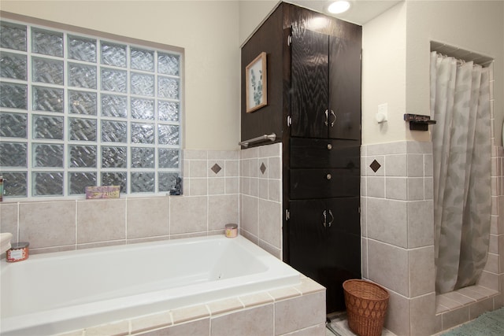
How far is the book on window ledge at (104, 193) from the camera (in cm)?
179.4
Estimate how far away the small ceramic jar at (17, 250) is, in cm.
147.7
